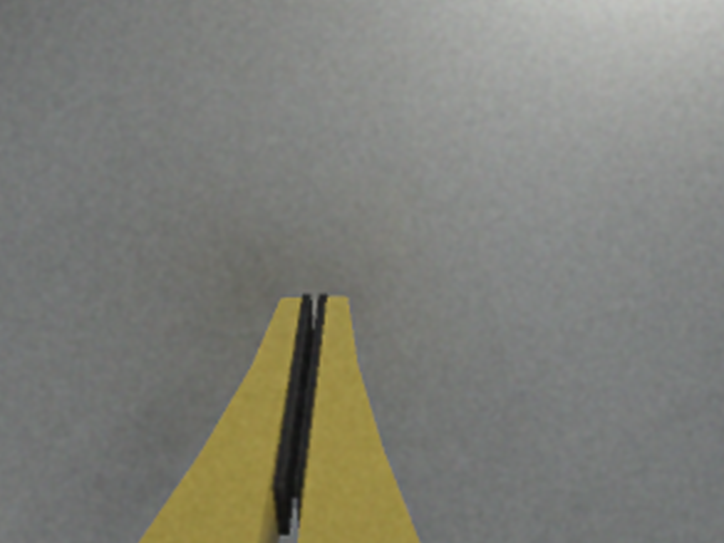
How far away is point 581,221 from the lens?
0.137 m

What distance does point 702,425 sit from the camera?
0.145 m

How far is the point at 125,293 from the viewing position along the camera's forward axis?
13.2 cm

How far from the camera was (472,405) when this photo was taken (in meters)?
0.140

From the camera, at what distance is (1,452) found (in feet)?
0.441

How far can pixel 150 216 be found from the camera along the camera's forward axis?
0.429 feet

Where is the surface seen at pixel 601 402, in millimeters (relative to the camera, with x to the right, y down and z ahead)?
(44, 24, 142)

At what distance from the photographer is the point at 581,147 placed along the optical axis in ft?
0.443

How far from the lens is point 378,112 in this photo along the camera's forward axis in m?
0.131

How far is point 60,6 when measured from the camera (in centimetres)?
12.5
